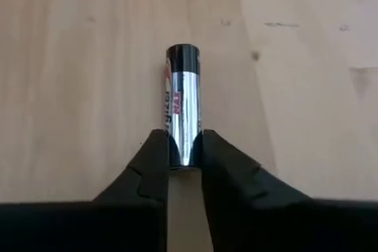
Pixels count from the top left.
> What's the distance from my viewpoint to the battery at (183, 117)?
0.102 metres
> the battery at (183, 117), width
0.012 metres
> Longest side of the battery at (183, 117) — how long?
0.046 metres
